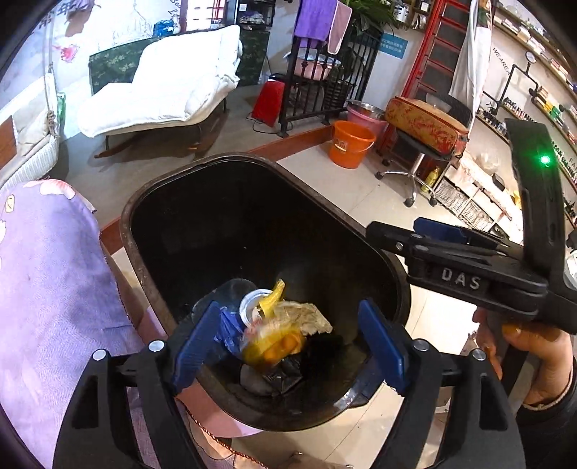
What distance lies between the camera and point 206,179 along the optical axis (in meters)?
0.270

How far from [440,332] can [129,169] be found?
1.734 meters

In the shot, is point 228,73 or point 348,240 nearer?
point 348,240

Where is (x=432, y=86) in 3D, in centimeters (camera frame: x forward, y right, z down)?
(104.8, 103.1, -113.0)

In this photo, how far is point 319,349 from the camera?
1.025 feet

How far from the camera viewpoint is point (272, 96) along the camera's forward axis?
1221 millimetres

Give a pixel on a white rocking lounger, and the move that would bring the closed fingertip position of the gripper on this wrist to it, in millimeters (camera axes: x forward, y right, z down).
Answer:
[162, 90], offset (706, -688, -857)

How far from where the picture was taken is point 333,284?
295 mm

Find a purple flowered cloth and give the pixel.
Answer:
(47, 288)

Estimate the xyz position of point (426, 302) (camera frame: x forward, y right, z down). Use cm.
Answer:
(86.9, 64.1, 28.3)

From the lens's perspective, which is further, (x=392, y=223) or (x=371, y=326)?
(x=392, y=223)

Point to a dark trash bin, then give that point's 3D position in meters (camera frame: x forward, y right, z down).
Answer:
[124, 231], at (0.172, -0.161, -0.011)

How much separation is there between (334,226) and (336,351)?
18.5 cm

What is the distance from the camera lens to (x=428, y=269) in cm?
9.7

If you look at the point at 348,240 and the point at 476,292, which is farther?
the point at 348,240

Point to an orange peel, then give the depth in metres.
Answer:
(275, 348), 0.291 metres

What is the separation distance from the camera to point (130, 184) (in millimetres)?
837

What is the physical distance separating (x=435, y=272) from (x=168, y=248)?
1.002ft

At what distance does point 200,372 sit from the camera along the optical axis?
11.7 cm

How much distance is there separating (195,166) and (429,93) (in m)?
1.730

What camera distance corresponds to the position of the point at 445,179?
4.208 feet
